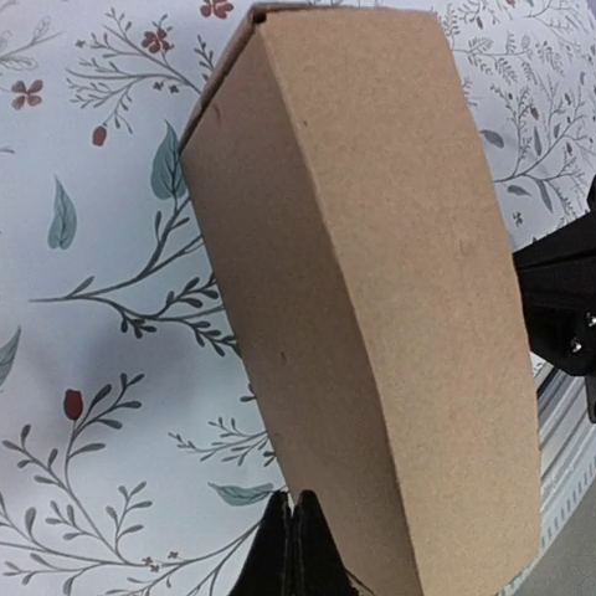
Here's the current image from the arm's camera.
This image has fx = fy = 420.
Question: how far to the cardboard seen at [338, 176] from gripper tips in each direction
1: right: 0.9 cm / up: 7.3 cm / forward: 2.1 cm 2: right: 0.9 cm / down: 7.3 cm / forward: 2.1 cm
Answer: 1

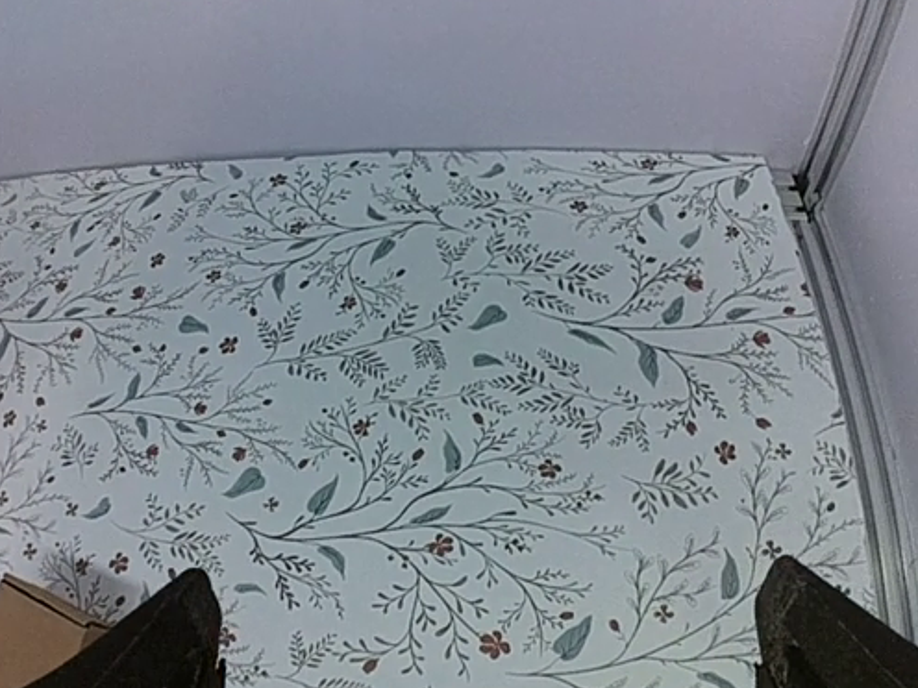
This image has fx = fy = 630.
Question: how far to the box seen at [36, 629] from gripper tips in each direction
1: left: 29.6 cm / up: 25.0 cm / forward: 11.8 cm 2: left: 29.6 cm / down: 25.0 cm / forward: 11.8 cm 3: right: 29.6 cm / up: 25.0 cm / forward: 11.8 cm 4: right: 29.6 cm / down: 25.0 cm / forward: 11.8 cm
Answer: 2

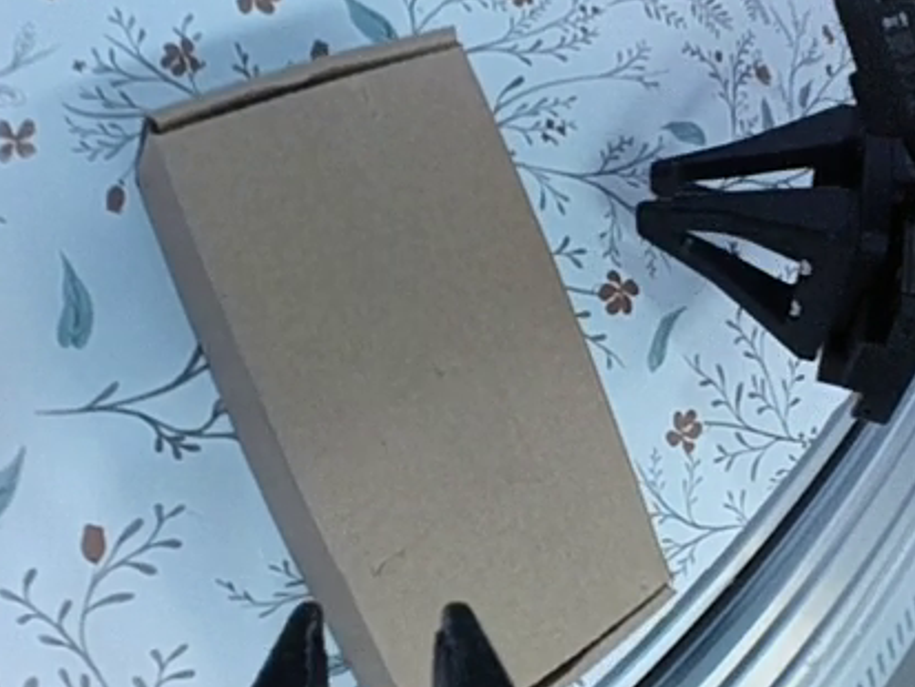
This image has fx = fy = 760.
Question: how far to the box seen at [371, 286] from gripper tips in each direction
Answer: left: 0.3 cm / up: 0.1 cm / forward: 10.0 cm

